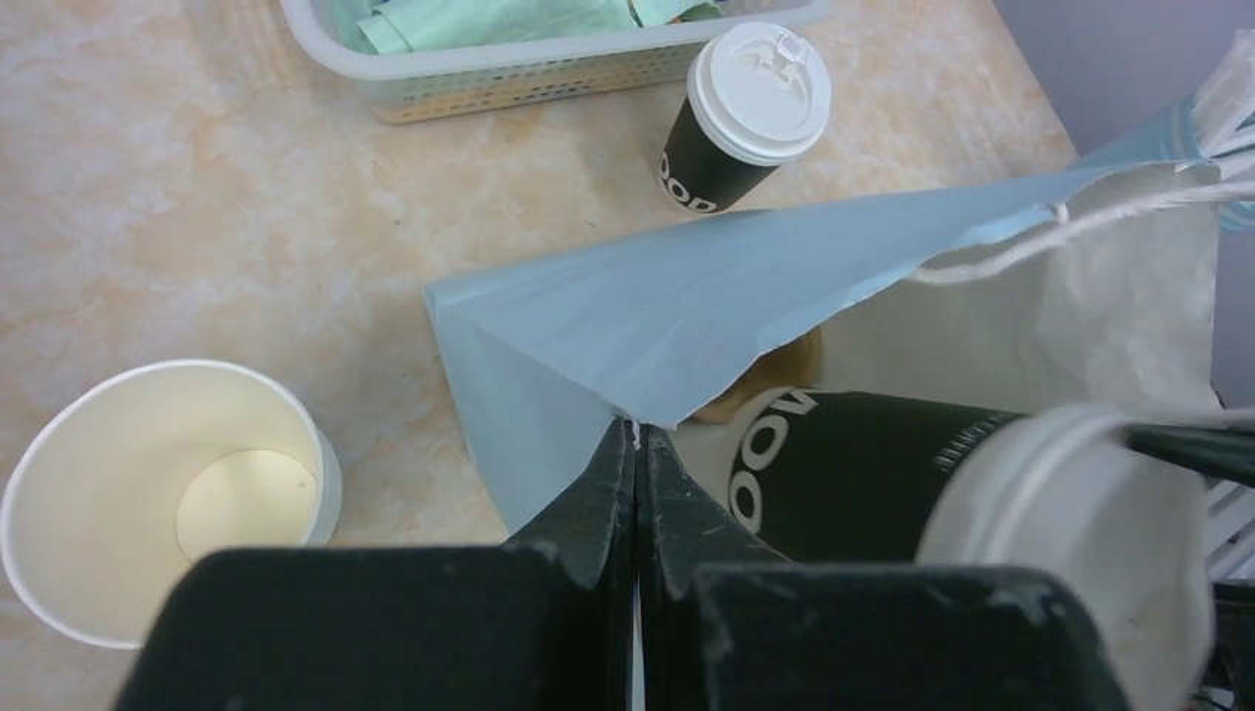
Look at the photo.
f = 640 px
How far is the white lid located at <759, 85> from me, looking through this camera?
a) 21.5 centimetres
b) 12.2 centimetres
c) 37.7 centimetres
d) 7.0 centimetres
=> c
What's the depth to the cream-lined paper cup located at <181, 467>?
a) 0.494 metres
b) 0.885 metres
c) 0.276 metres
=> c
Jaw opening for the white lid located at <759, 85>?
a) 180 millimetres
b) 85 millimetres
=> b
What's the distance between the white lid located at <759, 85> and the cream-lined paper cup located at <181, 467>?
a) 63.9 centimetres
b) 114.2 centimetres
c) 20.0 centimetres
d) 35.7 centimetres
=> d
